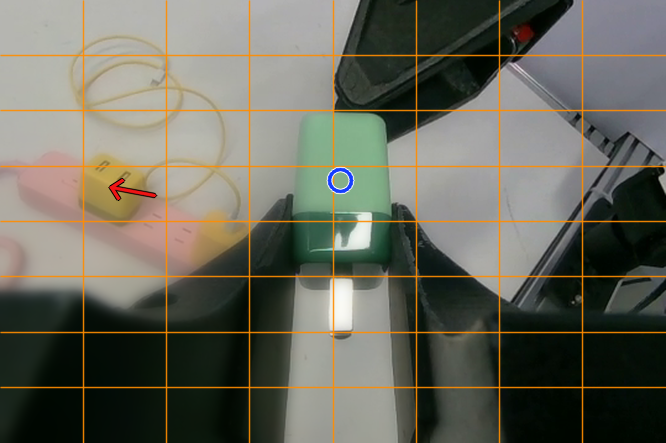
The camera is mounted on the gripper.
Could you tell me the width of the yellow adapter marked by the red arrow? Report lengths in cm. 4.7 centimeters
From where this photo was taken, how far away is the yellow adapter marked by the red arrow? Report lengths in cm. 36.0 centimeters
